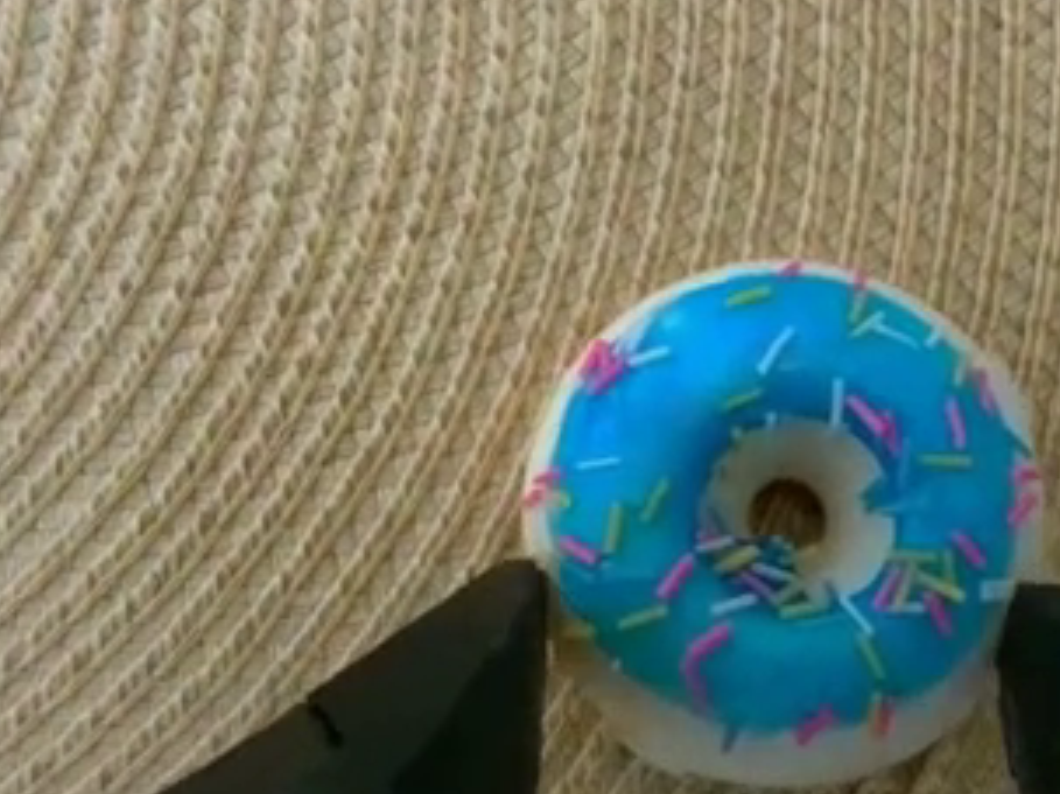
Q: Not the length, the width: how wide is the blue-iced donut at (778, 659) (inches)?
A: 1.8 in
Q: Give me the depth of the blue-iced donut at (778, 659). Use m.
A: 0.097 m
